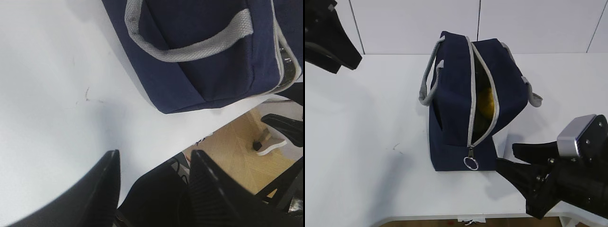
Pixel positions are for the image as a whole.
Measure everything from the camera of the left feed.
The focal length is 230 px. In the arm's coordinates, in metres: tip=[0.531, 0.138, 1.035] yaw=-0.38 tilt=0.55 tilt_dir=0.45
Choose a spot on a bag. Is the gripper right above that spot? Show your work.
Bag: pixel (213, 56)
Spot straight below the gripper: (90, 130)
Gap right in the picture ≈ 0.098 m
Gap up in the picture ≈ 0.086 m
Picture right, in the arm's axes = (cos(yaw), sin(yaw)) = (cos(-0.38), sin(-0.38)) = (0.929, -0.371)
Picture up, in the arm's axes = (-sin(yaw), cos(yaw)) = (0.371, 0.929)
Move = gap right · picture right + gap up · picture up = 0.098 · (0.929, -0.371) + 0.086 · (0.371, 0.929) = (0.123, 0.044) m
New position = tip + move = (0.531, 0.138) + (0.123, 0.044) = (0.654, 0.182) m
Distance to move = √(0.123² + 0.044²) = 0.131 m
Lined up (within 0.02 m)? 0.131 ≥ 0.02, so no
